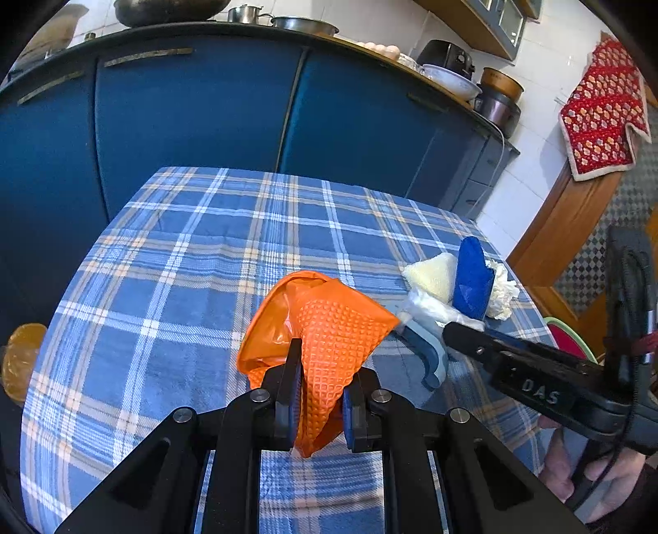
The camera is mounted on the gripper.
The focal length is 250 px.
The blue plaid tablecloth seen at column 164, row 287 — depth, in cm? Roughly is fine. 17 centimeters.
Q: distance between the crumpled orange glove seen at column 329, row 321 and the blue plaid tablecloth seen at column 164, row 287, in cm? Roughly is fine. 14 centimeters.
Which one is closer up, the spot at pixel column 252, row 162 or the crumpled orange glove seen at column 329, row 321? The crumpled orange glove seen at column 329, row 321.
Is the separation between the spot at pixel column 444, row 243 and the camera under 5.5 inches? No.
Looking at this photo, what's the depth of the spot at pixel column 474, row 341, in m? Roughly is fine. 0.14 meters.
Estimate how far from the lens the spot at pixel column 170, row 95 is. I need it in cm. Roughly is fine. 28 centimeters.
